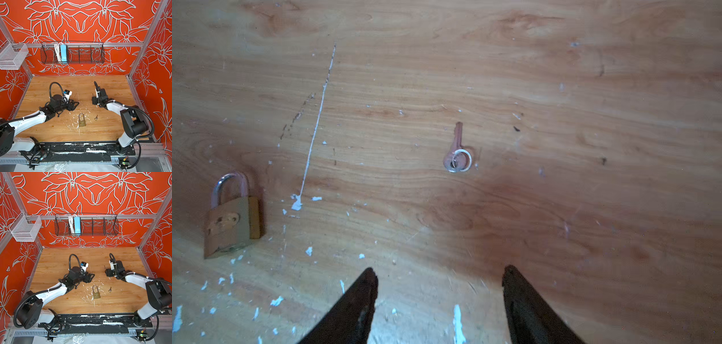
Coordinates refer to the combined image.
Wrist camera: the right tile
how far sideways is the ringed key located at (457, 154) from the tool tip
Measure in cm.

Roughly 1.7 centimeters to the right for the ringed key located at (457, 154).

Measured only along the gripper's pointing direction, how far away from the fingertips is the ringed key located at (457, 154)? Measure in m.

Approx. 0.095 meters.

